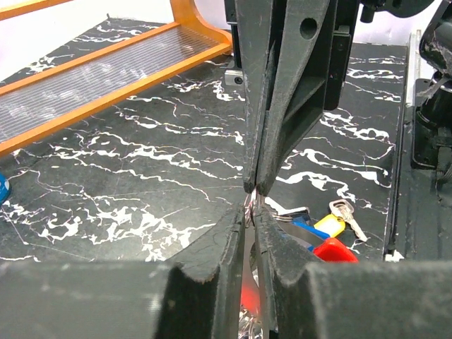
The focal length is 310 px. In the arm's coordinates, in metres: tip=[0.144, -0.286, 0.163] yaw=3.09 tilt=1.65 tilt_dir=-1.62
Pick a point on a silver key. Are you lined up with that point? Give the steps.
Silver key: at (341, 208)
Going straight down, the gripper lands at: (259, 319)
Offset right in the picture ≈ 0.088 m
Offset up in the picture ≈ 0.110 m
Picture right, in the arm's axes = (cos(yaw), sin(yaw)) = (cos(3.09), sin(3.09)) = (-0.999, 0.052)
Picture up, in the arm's axes = (-sin(yaw), cos(yaw)) = (-0.052, -0.999)
Move = offset right × picture right + offset up × picture up = 0.088 × (-0.999, 0.052) + 0.110 × (-0.052, -0.999) = (-0.094, -0.105) m
Goal = tip + move = (0.144, -0.286) + (-0.094, -0.105) = (0.050, -0.391) m
Length of the move = √((-0.094)² + (-0.105)²) = 0.141 m
Lined up (within 0.02 m)? 0.141 ≥ 0.02, so no
